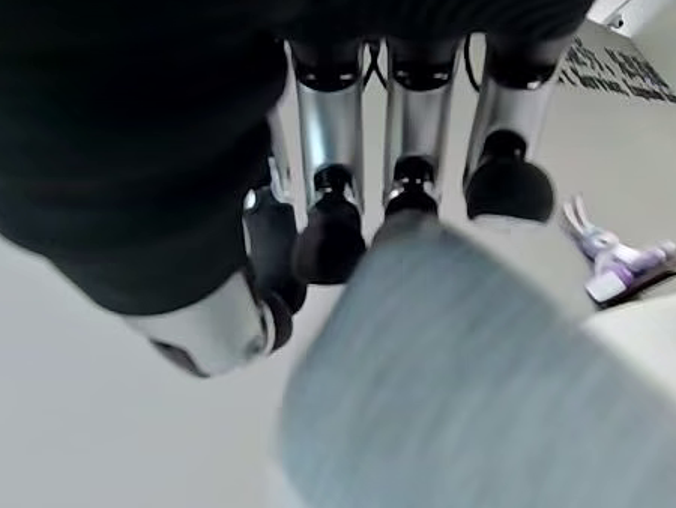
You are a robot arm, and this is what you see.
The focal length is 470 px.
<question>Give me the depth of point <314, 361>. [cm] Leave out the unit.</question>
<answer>12.1</answer>
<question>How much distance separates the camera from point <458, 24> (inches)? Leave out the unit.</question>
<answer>3.1</answer>
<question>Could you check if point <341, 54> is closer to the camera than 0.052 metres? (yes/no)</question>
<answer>No.</answer>
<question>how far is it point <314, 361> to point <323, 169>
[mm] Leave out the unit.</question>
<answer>60</answer>
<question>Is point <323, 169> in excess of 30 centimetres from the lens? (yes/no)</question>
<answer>No.</answer>
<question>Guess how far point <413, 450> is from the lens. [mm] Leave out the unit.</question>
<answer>104</answer>
